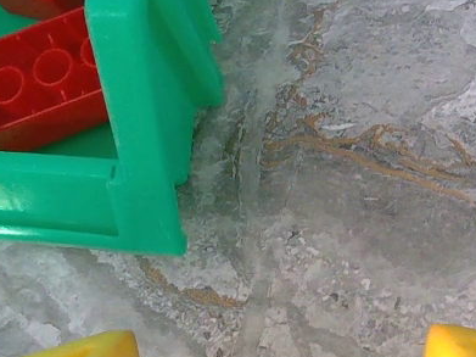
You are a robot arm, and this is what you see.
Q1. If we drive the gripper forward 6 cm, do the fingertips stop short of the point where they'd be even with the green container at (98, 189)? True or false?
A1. false

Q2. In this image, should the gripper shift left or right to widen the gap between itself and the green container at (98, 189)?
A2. right

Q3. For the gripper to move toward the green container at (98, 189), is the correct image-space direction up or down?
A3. up

